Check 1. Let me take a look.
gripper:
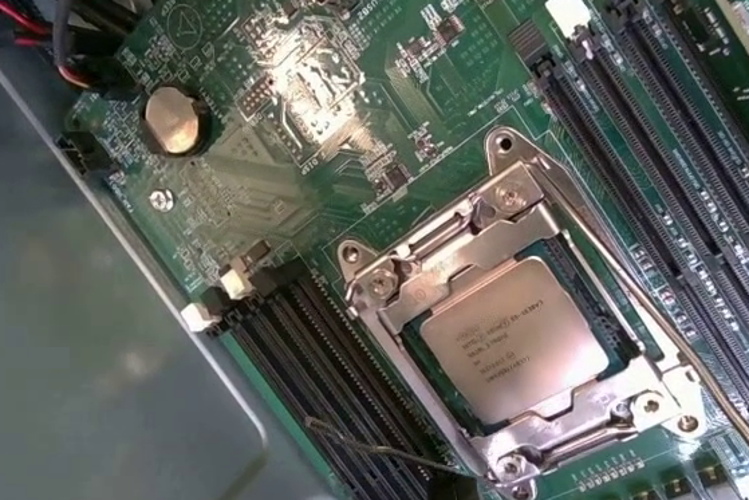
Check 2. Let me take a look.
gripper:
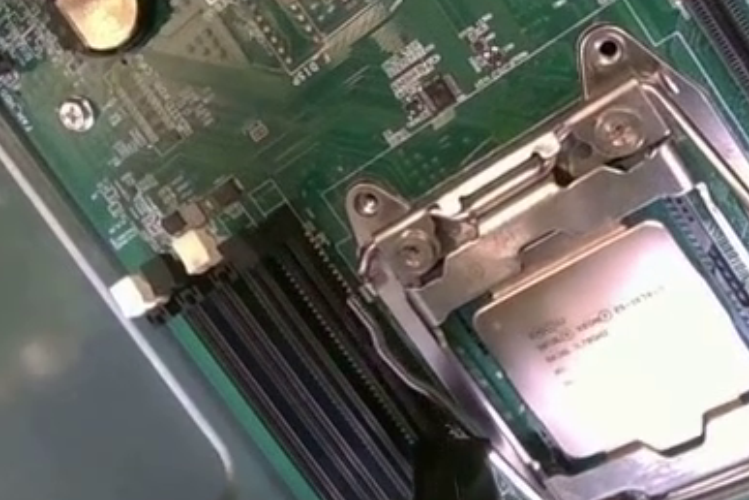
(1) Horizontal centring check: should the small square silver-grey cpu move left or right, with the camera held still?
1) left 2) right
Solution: 1
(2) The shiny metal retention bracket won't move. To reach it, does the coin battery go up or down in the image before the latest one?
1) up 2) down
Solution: 2
